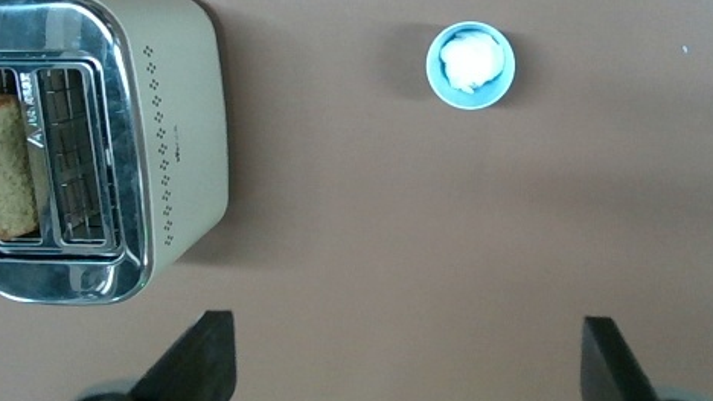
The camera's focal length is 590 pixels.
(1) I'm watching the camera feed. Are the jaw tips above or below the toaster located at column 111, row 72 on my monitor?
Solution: In the picture, the jaw tips are below the toaster located at column 111, row 72.
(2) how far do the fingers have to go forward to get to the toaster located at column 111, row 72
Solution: 28.3 centimetres along the approach axis.
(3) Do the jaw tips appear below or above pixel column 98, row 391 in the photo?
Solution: The jaw tips appear above pixel column 98, row 391 in the photo.
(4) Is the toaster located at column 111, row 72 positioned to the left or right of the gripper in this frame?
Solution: Left, as far as I can tell.
